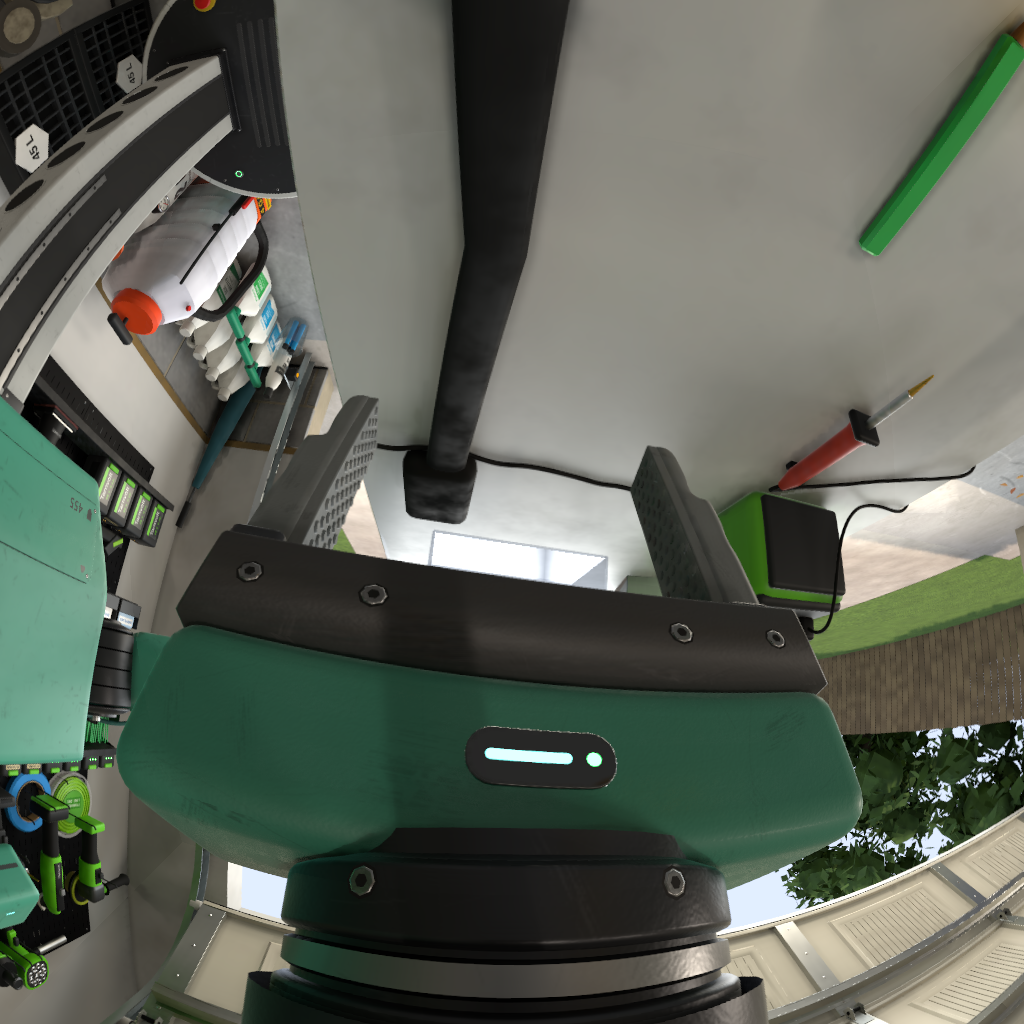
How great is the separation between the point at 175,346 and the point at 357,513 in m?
2.132

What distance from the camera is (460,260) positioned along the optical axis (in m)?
0.245

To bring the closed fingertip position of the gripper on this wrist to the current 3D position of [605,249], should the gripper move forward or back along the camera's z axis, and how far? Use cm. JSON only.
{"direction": "forward", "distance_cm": 6.5}

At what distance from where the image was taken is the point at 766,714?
2.54 inches

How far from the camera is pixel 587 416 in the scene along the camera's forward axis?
376 millimetres

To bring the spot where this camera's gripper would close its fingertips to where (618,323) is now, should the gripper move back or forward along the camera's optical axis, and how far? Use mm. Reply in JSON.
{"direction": "forward", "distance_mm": 115}

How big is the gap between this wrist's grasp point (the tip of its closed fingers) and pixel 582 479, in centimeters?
31.1

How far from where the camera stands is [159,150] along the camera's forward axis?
47.7 cm

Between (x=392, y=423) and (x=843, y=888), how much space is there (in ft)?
38.634

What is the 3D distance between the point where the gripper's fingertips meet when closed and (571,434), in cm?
24.8

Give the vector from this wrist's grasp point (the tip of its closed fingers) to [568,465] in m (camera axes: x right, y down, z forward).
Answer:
(0.053, -0.021, 0.290)

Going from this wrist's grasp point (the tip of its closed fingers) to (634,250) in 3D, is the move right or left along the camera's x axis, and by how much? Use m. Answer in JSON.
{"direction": "right", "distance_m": 0.065}

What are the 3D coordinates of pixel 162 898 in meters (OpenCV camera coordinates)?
(-1.213, 1.342, 0.996)

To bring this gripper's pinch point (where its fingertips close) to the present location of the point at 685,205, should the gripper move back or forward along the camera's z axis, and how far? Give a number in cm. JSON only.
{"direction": "forward", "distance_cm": 3.1}

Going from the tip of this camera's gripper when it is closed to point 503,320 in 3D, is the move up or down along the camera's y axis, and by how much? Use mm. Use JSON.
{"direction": "up", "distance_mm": 86}

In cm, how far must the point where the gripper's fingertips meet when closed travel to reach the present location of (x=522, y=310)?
15.2

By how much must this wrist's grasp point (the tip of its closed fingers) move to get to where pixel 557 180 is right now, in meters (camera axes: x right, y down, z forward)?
(0.022, -0.133, 0.029)

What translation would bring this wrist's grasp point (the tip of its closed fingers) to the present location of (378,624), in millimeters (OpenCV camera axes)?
(-19, 39, -96)

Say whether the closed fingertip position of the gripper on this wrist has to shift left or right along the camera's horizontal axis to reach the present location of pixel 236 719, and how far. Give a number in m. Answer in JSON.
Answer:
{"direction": "left", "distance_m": 0.033}

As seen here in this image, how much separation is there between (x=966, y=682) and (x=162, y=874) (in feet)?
32.666
